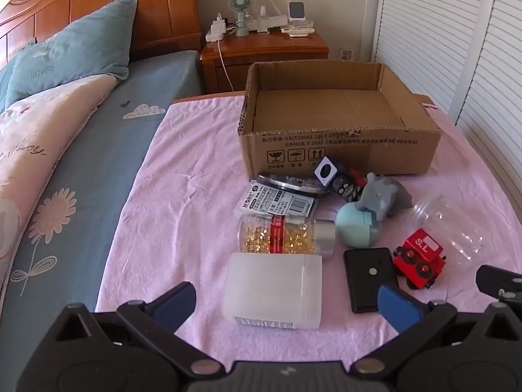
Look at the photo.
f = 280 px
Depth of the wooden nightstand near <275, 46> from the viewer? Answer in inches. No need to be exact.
The wooden nightstand near <275, 46> sits about 35 inches away.

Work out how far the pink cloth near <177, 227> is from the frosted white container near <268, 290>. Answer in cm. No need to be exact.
It comes to 15 centimetres.

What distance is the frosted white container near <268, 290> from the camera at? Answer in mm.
The depth is 225 millimetres.

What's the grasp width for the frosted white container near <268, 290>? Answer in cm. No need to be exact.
8 centimetres or so.

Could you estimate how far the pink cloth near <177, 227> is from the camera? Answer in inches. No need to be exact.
Close to 12 inches.

